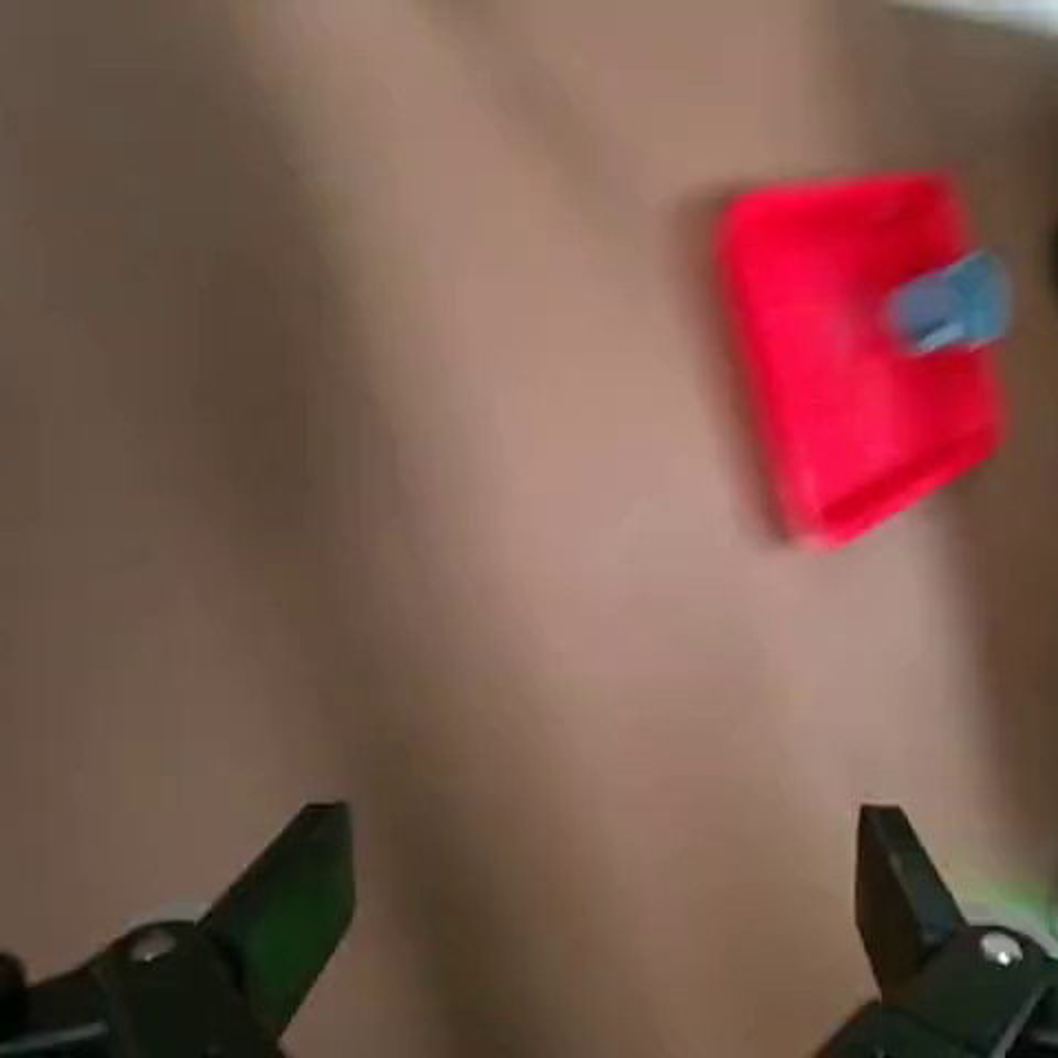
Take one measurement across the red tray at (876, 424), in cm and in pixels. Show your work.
Real span ~ 26.3 cm
Edge pixels: (831, 185), (903, 508)
Span in the image = sqrt((903 - 831)**2 + (508 - 185)**2) = 331 px
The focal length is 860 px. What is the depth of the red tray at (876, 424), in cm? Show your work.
Depth = focal length * real span / span in the image = 860 * 26.3 / 331 = 68.3 cm
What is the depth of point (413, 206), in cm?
45.1
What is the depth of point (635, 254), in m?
0.558
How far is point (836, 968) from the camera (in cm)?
64.8
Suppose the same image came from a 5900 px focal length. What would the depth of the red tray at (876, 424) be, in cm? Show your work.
Depth = focal length * real span / span in the image = 5900 * 26.3 / 331 = 468.8 cm
